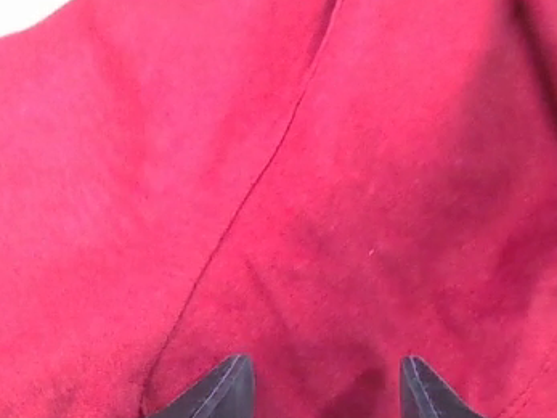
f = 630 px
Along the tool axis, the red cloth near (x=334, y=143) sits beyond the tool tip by 0.057 meters.
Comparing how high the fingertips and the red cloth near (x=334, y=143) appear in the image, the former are lower.
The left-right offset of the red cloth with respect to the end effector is 0.002 meters to the right.
